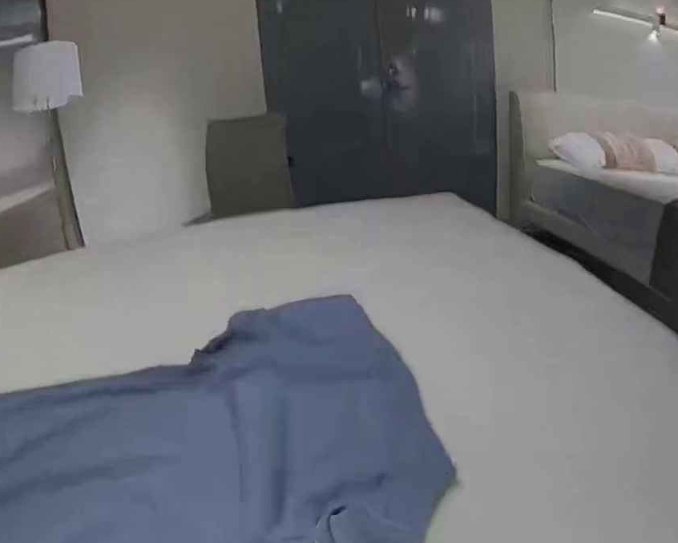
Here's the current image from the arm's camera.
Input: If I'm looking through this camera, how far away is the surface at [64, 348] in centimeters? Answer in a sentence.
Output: The range from the camera to the surface at [64, 348] is 60 cm.
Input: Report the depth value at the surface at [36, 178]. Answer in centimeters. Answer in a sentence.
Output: From where the picture was taken, the surface at [36, 178] is about 233 cm away.
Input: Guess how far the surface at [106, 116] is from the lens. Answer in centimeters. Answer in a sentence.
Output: Relative to the camera, the surface at [106, 116] sits at a depth of 265 cm.
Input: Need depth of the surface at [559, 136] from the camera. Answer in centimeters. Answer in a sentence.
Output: From the look of it, the surface at [559, 136] is 264 cm from the camera.
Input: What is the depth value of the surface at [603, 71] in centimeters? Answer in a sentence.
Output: The camera is separated from the surface at [603, 71] by 274 cm.
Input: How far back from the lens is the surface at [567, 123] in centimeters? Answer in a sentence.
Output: From where the picture was taken, the surface at [567, 123] is about 264 cm away.
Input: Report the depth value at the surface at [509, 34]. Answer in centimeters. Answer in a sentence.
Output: Measured from the camera, the surface at [509, 34] is 270 cm away.
